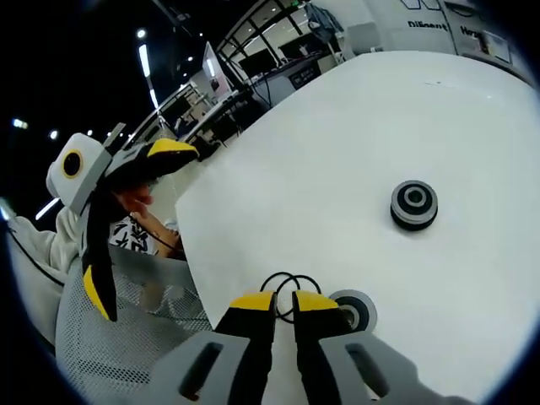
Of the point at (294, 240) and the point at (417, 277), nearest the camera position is the point at (417, 277).
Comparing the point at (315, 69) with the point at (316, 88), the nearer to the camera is the point at (316, 88).
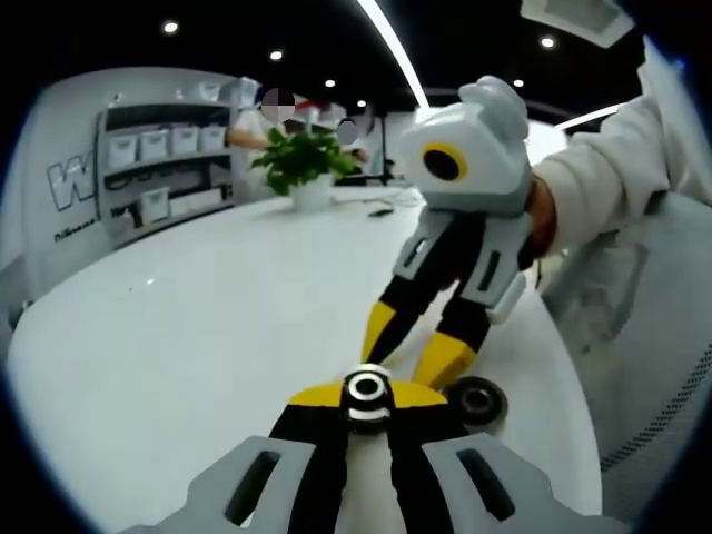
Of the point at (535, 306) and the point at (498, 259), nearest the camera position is the point at (498, 259).
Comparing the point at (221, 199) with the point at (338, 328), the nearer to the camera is the point at (338, 328).
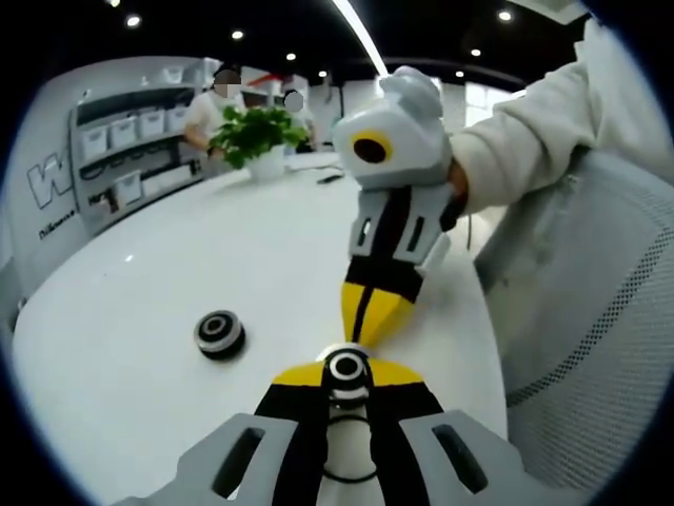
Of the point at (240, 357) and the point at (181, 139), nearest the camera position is the point at (240, 357).
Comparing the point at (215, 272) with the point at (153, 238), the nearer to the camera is the point at (215, 272).
